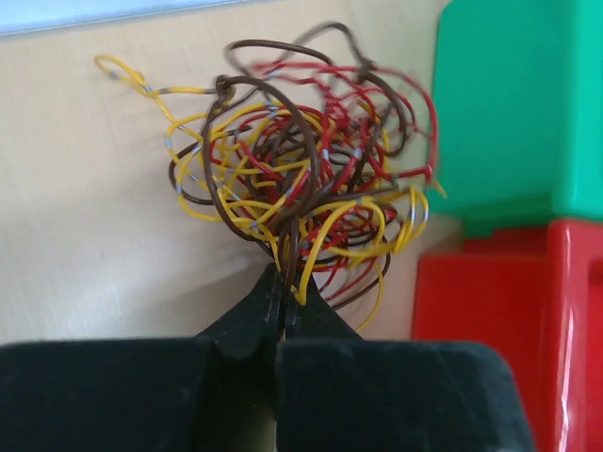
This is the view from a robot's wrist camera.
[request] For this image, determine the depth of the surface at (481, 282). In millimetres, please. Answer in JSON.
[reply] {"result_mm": 129}
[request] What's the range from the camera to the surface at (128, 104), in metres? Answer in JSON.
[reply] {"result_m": 0.135}
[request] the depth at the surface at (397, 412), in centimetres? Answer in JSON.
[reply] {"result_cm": 3.0}
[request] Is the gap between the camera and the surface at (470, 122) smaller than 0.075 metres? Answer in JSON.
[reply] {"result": false}
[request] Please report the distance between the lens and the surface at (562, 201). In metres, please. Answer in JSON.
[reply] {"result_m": 0.103}
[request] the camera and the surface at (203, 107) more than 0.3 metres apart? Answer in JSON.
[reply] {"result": false}
